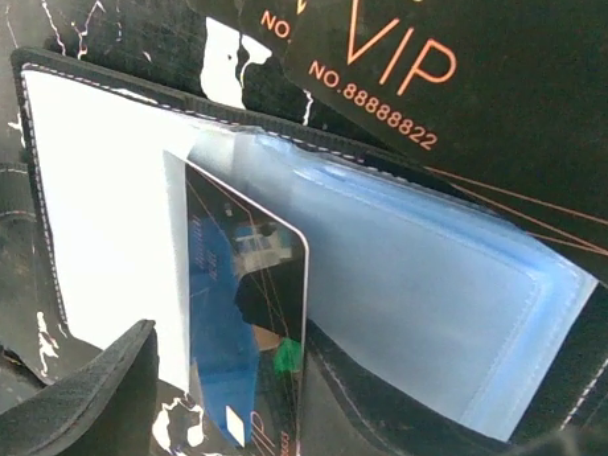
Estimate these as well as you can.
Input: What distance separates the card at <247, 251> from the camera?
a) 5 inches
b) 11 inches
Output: a
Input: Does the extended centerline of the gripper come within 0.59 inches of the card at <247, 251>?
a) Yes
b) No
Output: b
